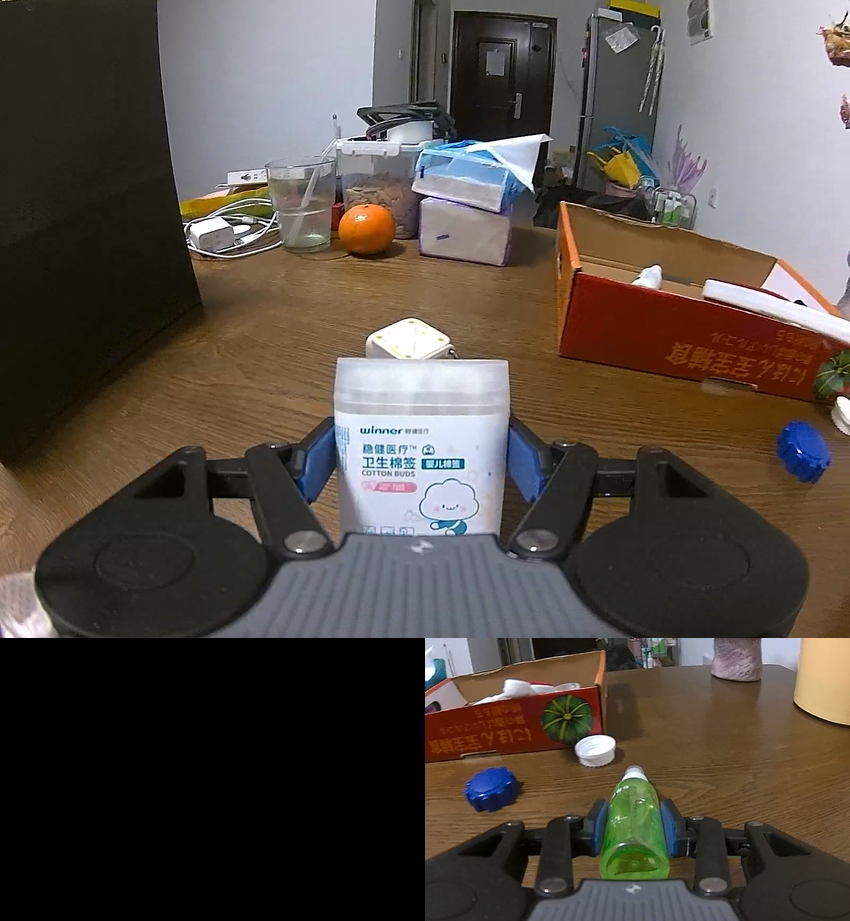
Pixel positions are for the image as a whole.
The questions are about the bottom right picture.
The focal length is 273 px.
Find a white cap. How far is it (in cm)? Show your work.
Position in the image: (595, 751)
Edges: (576, 754), (615, 748)
Apparent span = √((615 - 576)² + (754 - 748)²) = 39 px
Physical span ≈ 4.1 cm
Depth = focal length × physical span / apparent span = 273 × 4.1 / 39 = 28.7 cm
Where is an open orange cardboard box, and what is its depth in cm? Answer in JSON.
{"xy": [501, 728], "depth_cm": 28.7}
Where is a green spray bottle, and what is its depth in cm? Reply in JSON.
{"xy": [634, 825], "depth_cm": 11.3}
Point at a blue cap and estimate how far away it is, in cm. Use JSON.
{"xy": [491, 789], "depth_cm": 22.1}
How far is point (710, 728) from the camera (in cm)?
33.2
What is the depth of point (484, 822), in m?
0.21
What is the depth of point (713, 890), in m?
0.05
